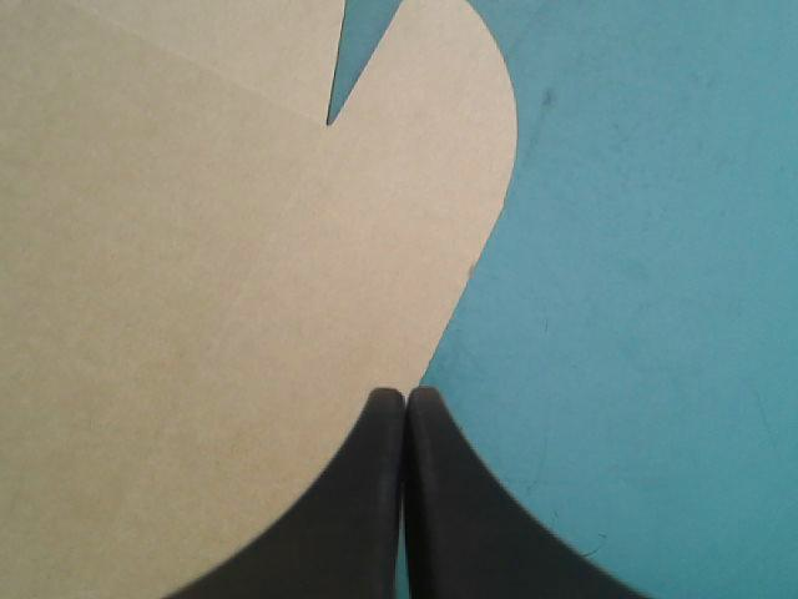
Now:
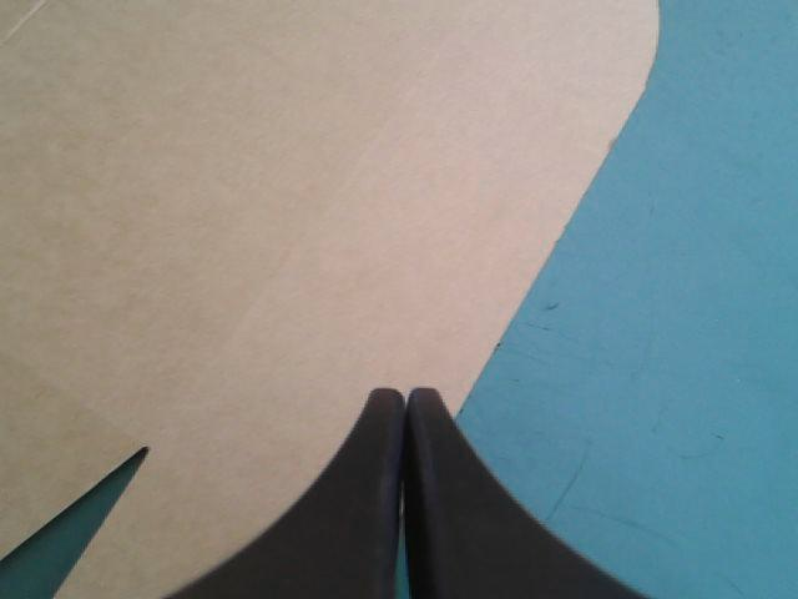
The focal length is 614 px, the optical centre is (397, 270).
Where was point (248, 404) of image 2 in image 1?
[182, 570]
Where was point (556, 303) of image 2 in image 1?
hidden
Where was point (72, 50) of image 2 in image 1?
out of view
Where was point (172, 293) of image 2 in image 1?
[96, 472]
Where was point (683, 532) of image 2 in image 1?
out of view
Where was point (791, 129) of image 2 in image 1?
[677, 231]
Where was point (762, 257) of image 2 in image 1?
[645, 368]
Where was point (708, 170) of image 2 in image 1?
[597, 283]
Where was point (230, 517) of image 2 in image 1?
out of view
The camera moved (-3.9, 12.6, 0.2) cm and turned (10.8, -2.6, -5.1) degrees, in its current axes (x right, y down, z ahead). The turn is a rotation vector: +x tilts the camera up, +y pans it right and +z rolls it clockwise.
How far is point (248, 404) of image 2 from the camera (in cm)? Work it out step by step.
Match in image 1: (182, 570)
Lens distortion: small
With the camera's turn undone = (182, 570) rotated by (-10.8, 2.6, 5.1) degrees = (156, 700)
Shift in y = 700 − 404 = 296 px
Pixels from centre = 700 − 270 = 430 px
Depth = (focal length × move down − pixels from centre × move ahead) / shift = (614 × 12.6 − 430 × 0.2) / 296 = (7736.4 − 86) / 296 = 7650.4 / 296 = 25.8 cm
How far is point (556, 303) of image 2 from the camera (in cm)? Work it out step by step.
Match in image 1: hidden, so can't triangulate
Estimated depth ≈ 28.4 cm
